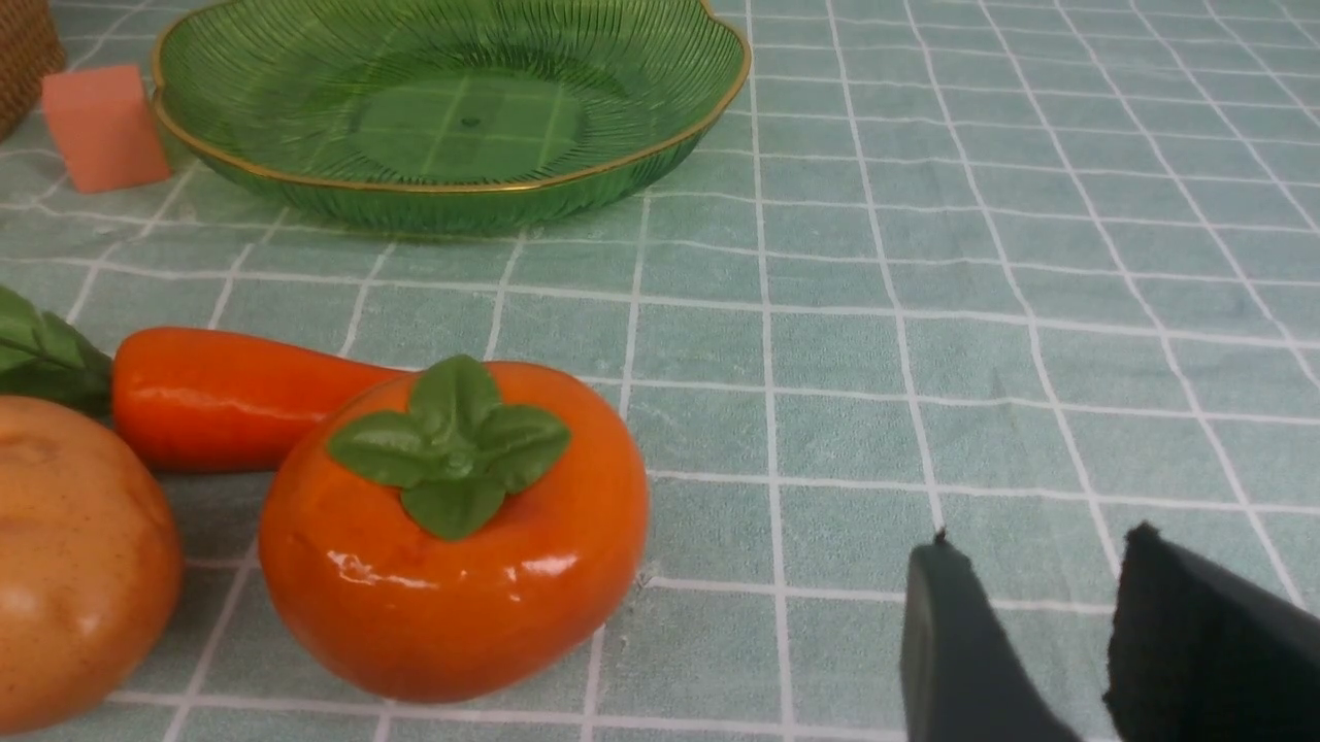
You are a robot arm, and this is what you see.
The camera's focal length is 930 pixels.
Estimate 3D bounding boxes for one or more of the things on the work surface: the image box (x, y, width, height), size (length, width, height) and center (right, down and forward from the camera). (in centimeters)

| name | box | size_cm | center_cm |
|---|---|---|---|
| orange persimmon | [259, 356, 390, 347] | [8.4, 7.0, 6.2] | [-4.5, 4.4, 22.4] |

